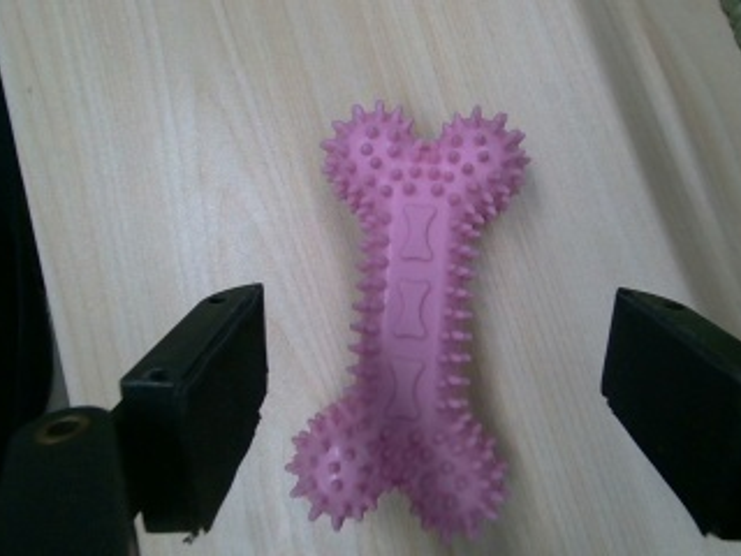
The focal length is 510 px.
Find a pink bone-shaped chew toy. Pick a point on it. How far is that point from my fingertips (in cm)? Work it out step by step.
Where the fingertips would meet: at (425, 307), depth ≈ 11.2 cm
Pink bone-shaped chew toy: at (399, 436), depth ≈ 13.0 cm
Ahead = object depth − fingertip depth = 13.0 − 11.2 = 1.8 cm
Right of the fingertips ≈ -0.5 cm
Down from the fingertips ≈ 3.5 cm
Straight-line distance = √(ahead² + right² + down²) = √(1.8² + (-0.5)² + 3.5²) = 4.0 cm
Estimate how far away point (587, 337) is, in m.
0.157
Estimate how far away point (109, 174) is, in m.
0.174
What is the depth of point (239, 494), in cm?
15.8
